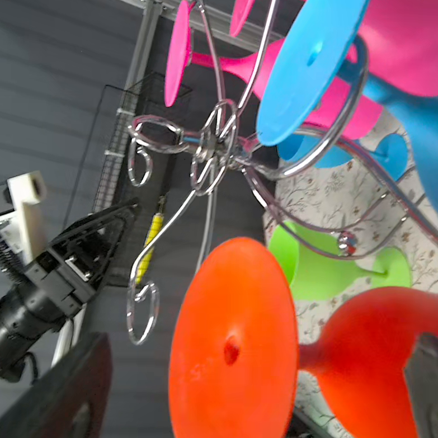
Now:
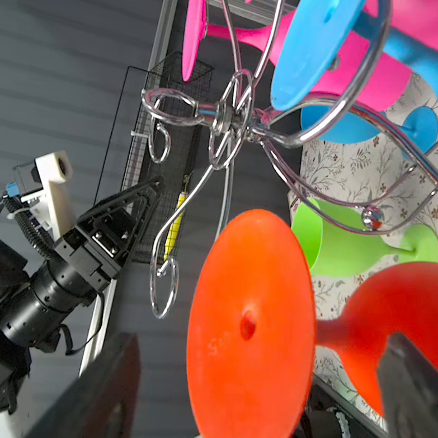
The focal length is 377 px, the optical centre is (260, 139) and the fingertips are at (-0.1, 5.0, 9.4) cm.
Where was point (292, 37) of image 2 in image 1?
[277, 75]
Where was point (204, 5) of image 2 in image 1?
[189, 34]
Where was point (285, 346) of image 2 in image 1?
[269, 371]
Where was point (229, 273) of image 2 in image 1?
[212, 299]
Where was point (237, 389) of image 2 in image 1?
[220, 414]
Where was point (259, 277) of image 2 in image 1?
[243, 303]
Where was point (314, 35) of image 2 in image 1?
[299, 76]
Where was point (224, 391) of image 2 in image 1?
[206, 416]
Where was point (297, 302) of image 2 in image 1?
[281, 327]
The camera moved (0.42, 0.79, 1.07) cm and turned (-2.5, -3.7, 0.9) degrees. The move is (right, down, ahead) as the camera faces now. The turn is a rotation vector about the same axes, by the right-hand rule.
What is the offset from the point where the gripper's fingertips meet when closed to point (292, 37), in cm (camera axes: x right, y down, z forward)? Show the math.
Same point in image 1: (277, 75)
Lens distortion: small, but non-square pixels can throw off triangulation
Depth by eye ≈ 15.4 cm
Right of the camera ≈ 1.3 cm
Down from the camera ≈ -3.9 cm
From the fingertips = (right, down, depth) − fingertips = (1.3, -3.9, 15.4) − (-0.1, 5.0, 9.4) = (1.4, -8.9, 6.0) cm
Would closing now pinch that exact spot? no
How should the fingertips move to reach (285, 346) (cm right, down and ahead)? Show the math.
Same point in image 1: (269, 371)
Lens distortion: small
Corrected for the turn = (269, 371) rotated by (2.5, 3.7, -0.9) degrees = (296, 349)
Shift in x = 296 − 285 = 11 px
Pixels from centre = 296 − 260 = 36 px
Depth = (focal length × move right − pixels from centre × move ahead) / shift = (377 × 0.42 − 36 × 1.07) / 11 = (158.34 − 38.52) / 11 = 119.82 / 11 = 10.9 cm
Right of the camera ≈ 0.8 cm
Down from the camera ≈ 5.6 cm
From the fingertips = (right, down, depth) − fingertips = (0.8, 5.6, 10.9) − (-0.1, 5.0, 9.4) = (0.9, 0.6, 1.5) cm
Would closing now pinch that exact spot? maybe
